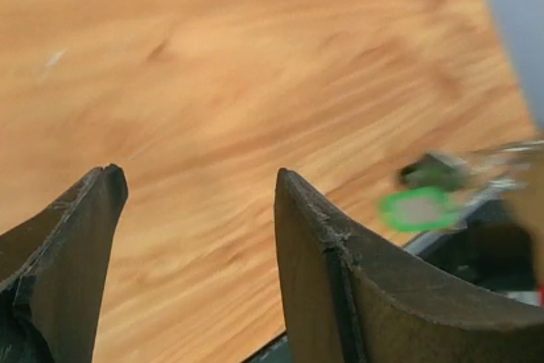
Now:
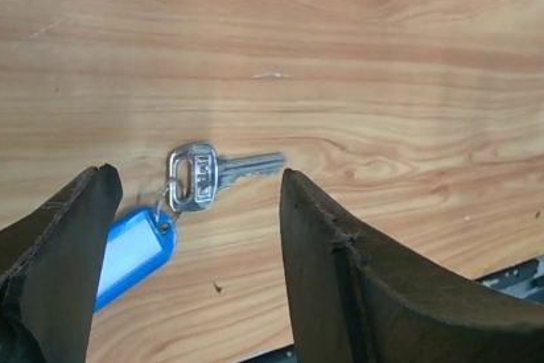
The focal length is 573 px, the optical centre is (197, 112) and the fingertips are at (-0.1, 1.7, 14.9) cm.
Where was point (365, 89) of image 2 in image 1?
[137, 209]
